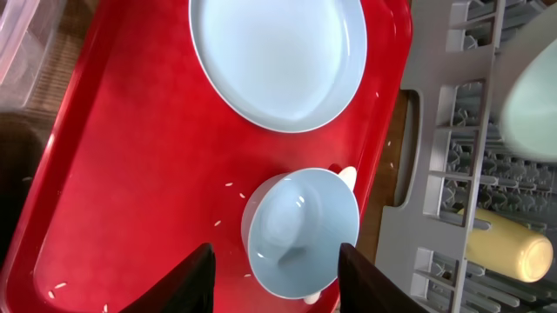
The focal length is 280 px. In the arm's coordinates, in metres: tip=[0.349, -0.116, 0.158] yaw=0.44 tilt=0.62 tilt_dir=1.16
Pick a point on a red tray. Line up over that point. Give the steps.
Red tray: pixel (151, 143)
Where the gripper would land: (186, 185)
Error right in the image ≈ -0.026 m
Error up in the image ≈ 0.037 m
Image right, in the arm's axes = (cos(yaw), sin(yaw)) = (cos(0.44), sin(0.44)) = (0.905, 0.426)
Image up, in the arm's axes = (-sin(yaw), cos(yaw)) = (-0.426, 0.905)
Move = error right · image right + error up · image up = -0.026 · (0.905, 0.426) + 0.037 · (-0.426, 0.905) = (-0.039, 0.022) m
New position = tip + move = (0.349, -0.116) + (-0.039, 0.022) = (0.310, -0.094) m
Length of the move = √((-0.039)² + 0.022²) = 0.045 m
Already lined up (within 0.02 m)? 0.045 ≥ 0.02, so no
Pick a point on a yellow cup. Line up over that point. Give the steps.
Yellow cup: pixel (509, 249)
Where the gripper would land: (186, 185)
Error right in the image ≈ 0.338 m
Error up in the image ≈ -0.083 m
Image right, in the arm's axes = (cos(yaw), sin(yaw)) = (cos(0.44), sin(0.44)) = (0.905, 0.426)
Image up, in the arm's axes = (-sin(yaw), cos(yaw)) = (-0.426, 0.905)
Move = error right · image right + error up · image up = 0.338 · (0.905, 0.426) + (-0.083) · (-0.426, 0.905) = (0.341, 0.069) m
New position = tip + move = (0.349, -0.116) + (0.341, 0.069) = (0.690, -0.047) m
Length of the move = √(0.341² + 0.069²) = 0.348 m
Already lined up (within 0.02 m)? 0.348 ≥ 0.02, so no
